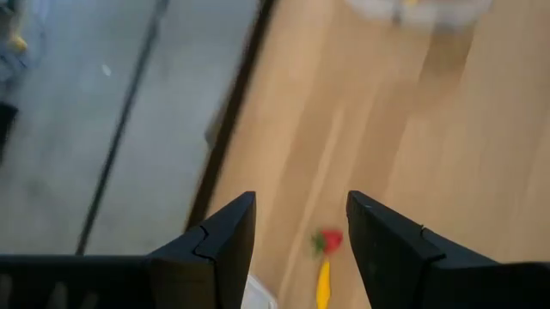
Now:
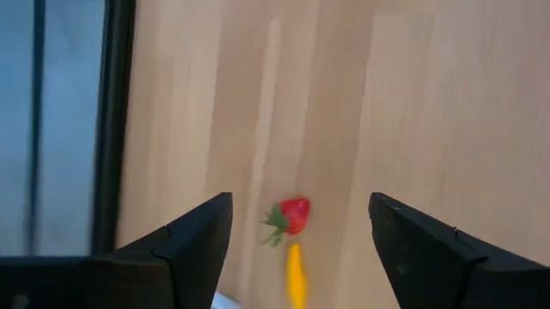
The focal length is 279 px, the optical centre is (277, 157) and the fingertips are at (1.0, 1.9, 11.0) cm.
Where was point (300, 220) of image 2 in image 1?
[334, 244]
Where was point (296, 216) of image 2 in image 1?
[332, 242]
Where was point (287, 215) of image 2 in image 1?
[326, 240]
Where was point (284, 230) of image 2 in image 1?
[322, 250]
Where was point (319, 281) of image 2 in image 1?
[339, 293]
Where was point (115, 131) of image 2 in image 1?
[217, 161]
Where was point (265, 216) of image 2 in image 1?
[310, 239]
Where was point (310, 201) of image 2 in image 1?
[344, 234]
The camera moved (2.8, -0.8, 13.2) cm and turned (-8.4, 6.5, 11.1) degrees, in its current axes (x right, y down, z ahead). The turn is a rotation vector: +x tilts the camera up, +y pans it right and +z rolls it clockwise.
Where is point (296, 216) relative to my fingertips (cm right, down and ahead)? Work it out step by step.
In image 1: (332, 242)
Lens distortion: small
Without the rotation = (332, 242) rotated by (8.4, -6.5, -11.1) degrees = (309, 190)
Parallax in y = 190 - 216 = -26 px
Pixels from centre = 190 - 157 = 33 px
Depth = (focal length × move down - pixels from centre × move ahead) / parallax = (279 × (-0.8) - 33 × 13.2) / (-26) = (-223.2 - 435.6) / (-26) = -658.8 / (-26) = 25.3 cm
Right of the camera = (x - centre x) × depth / focal length = (296 - 277) × 25.3 / 279 = 1.7 cm
Down from the camera = (y - centre y) × depth / focal length = (216 - 157) × 25.3 / 279 = 5.4 cm
Offset = (right, down, depth) - fingertips = (1.7, 5.4, 25.3) - (1.0, 1.9, 11.0) = (0.7, 3.5, 14.3) cm
Is that point where the fingertips would close? no
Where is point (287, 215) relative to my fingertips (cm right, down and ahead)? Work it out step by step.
In image 1: (326, 240)
Lens distortion: small
Without the rotation = (326, 240) rotated by (8.4, -6.5, -11.1) degrees = (304, 189)
Parallax in y = 189 - 215 = -26 px
Pixels from centre = 189 - 157 = 32 px
Depth = (focal length × move down - pixels from centre × move ahead) / parallax = (279 × (-0.8) - 32 × 13.2) / (-26) = (-223.2 - 422.4) / (-26) = -645.6 / (-26) = 24.8 cm
Right of the camera = (x - centre x) × depth / focal length = (287 - 277) × 24.8 / 279 = 0.9 cm
Down from the camera = (y - centre y) × depth / focal length = (215 - 157) × 24.8 / 279 = 5.2 cm
Offset = (right, down, depth) - fingertips = (0.9, 5.2, 24.8) - (1.0, 1.9, 11.0) = (-0.1, 3.3, 13.8) cm
Is that point where the fingertips would close? no
